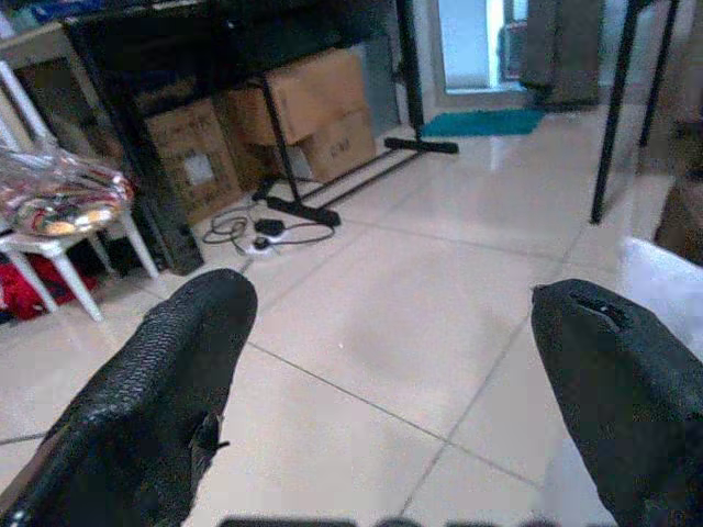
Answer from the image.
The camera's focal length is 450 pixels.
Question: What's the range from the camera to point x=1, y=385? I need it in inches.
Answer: 40.7 in.

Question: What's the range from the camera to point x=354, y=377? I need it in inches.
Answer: 33.6 in.

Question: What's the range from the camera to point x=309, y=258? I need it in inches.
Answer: 49.1 in.

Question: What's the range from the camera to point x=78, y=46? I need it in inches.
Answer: 39.2 in.

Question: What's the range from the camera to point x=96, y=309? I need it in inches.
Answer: 46.5 in.

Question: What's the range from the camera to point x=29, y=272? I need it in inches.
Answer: 47.3 in.

